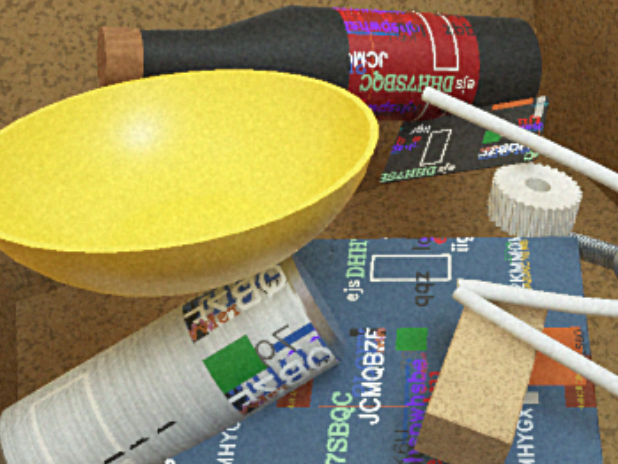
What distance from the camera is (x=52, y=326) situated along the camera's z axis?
0.60 meters

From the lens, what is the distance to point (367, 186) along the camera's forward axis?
2.160ft

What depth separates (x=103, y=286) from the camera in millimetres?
335

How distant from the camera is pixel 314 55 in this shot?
46.8 centimetres

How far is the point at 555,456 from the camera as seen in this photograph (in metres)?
0.36

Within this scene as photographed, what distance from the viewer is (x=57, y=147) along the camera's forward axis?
42.6 centimetres

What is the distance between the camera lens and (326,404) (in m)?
0.39

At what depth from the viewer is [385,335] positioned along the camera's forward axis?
410 mm

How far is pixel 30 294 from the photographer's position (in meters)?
0.63
